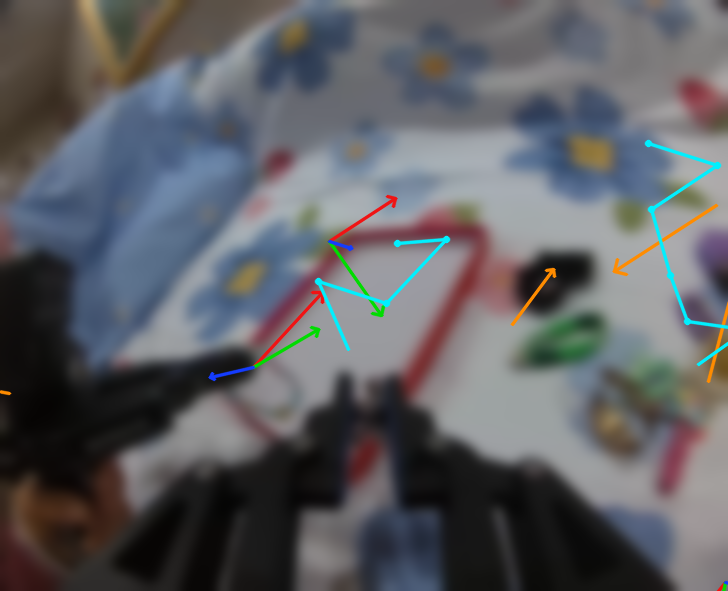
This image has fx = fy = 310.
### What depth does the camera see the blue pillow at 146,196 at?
Looks like 0.683 metres.

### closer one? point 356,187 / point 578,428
It looks like point 578,428 is nearer.

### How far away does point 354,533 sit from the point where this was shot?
About 0.156 metres from the camera.

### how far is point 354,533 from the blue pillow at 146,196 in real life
0.905 metres

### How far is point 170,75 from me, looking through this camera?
Roughly 0.692 metres from the viewpoint.

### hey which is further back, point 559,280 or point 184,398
Looks like point 559,280.

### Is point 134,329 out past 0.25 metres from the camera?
yes

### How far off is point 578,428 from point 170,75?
Just about 1.257 metres.

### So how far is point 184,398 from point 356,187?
Looks like 0.493 metres.

